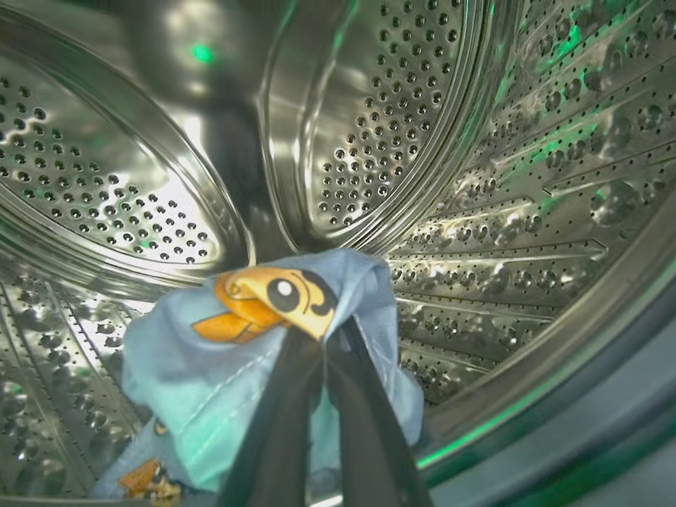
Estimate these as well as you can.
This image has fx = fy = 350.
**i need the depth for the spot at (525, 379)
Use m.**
Roughly 0.13 meters.

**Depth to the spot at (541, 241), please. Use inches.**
Roughly 10 inches.

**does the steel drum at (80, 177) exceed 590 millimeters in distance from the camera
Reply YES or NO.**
NO.

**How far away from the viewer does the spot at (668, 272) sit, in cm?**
Roughly 10 centimeters.

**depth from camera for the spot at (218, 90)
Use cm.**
Roughly 30 centimeters.

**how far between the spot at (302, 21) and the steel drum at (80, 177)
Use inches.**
Roughly 10 inches.

